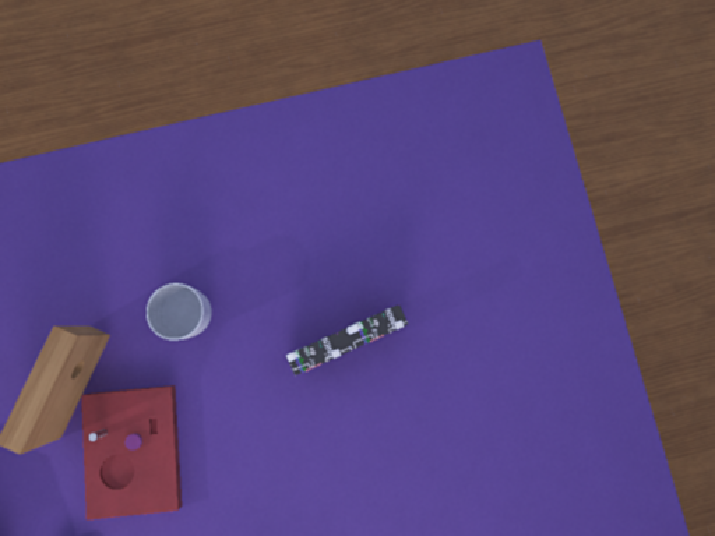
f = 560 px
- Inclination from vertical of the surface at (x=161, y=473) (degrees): 90
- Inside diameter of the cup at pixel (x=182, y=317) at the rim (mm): 66
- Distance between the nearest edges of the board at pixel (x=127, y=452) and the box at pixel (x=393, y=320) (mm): 155
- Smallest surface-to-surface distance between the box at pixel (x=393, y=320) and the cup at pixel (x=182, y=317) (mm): 112
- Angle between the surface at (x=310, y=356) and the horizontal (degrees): 0
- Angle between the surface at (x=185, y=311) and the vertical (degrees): 90
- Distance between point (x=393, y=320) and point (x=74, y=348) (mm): 375
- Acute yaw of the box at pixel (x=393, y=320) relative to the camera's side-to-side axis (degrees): 24
